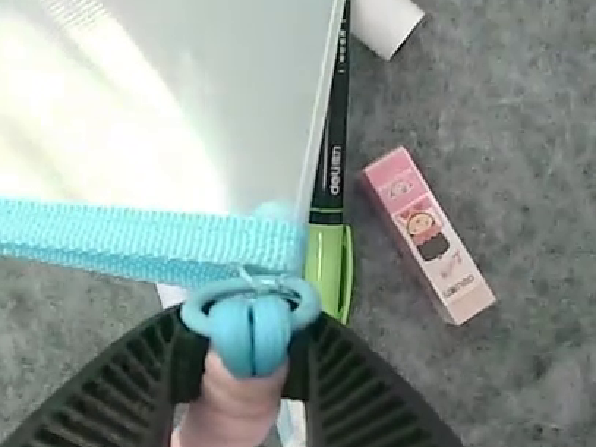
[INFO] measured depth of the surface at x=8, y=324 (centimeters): 21.2
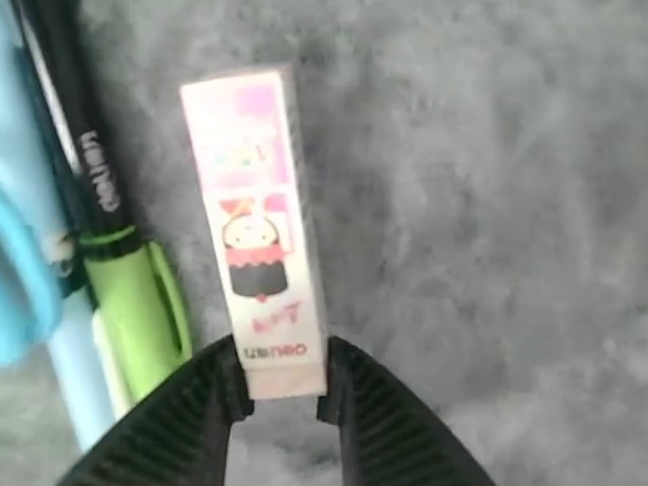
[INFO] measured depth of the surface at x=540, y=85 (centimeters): 11.1
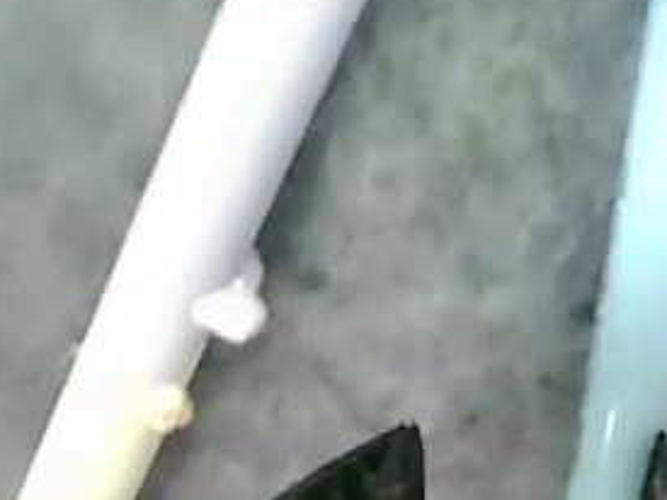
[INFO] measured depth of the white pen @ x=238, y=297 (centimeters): 11.8
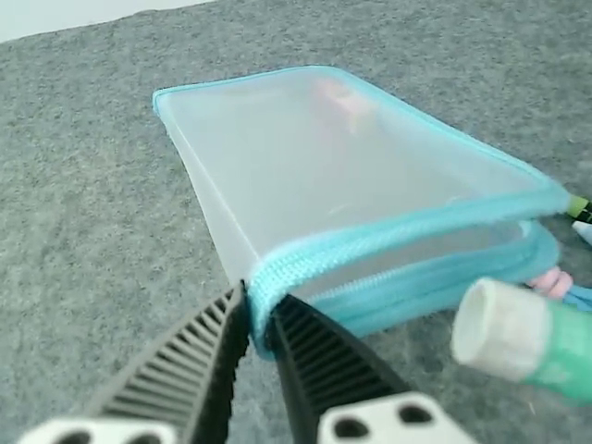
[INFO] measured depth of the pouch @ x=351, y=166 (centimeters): 19.4
